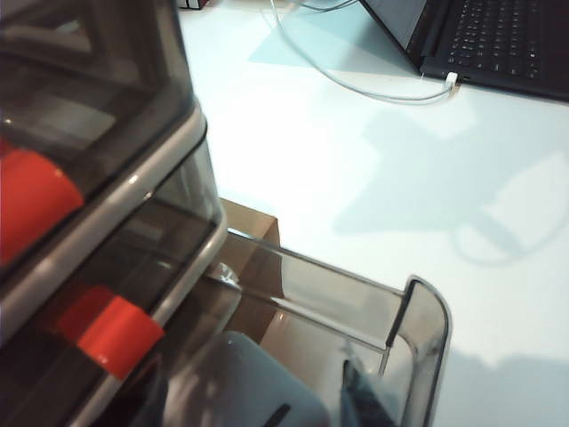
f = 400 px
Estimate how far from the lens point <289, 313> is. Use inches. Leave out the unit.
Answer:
11.2
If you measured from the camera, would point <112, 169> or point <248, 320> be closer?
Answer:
point <112, 169>
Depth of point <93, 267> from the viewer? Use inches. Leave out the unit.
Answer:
4.2
